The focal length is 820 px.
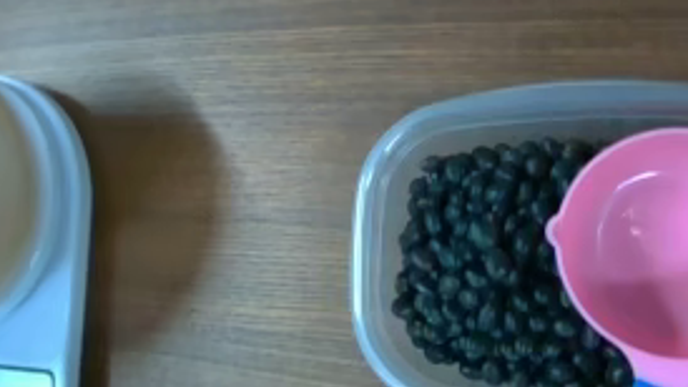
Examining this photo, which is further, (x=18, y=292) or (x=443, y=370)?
(x=18, y=292)

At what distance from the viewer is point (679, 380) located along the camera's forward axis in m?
0.259

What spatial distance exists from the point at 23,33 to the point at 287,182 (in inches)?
7.91

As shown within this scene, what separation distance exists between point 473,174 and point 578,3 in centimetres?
10.6

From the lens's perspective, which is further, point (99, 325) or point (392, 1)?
point (99, 325)

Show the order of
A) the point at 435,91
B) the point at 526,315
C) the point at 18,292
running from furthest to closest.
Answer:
the point at 18,292 > the point at 435,91 > the point at 526,315

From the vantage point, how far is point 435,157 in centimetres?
32.3

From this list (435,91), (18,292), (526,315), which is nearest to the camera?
(526,315)

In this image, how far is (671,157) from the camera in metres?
0.271

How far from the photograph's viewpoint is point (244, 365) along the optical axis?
40.2cm

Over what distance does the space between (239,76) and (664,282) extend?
232 millimetres

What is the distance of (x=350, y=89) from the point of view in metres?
0.400

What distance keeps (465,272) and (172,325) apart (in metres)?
0.177

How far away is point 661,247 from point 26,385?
316 millimetres

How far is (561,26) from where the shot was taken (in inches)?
14.48

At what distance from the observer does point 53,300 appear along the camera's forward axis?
417mm

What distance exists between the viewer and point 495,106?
0.994 ft

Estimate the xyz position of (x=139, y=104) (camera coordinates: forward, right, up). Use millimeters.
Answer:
(441, -113, 49)

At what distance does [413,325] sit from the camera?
1.029 ft

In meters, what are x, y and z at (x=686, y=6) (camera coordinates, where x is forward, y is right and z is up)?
(0.350, 0.146, 0.080)

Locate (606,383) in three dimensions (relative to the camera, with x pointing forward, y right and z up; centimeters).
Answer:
(29.3, 9.2, -6.6)

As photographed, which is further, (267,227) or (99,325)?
(99,325)

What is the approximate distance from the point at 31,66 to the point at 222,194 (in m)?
0.154
